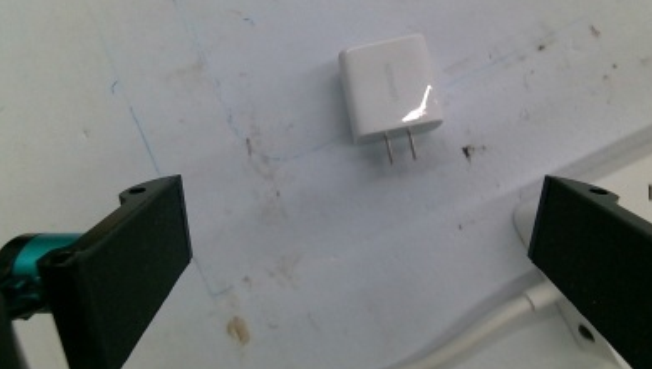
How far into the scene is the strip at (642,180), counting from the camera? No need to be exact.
17 cm.
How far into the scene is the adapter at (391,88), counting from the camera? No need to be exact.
19 cm.
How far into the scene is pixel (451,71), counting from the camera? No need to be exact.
21 cm.
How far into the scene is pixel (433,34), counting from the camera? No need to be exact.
22 cm.
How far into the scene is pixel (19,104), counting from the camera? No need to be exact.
23 cm.
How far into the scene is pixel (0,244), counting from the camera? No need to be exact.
22 cm.
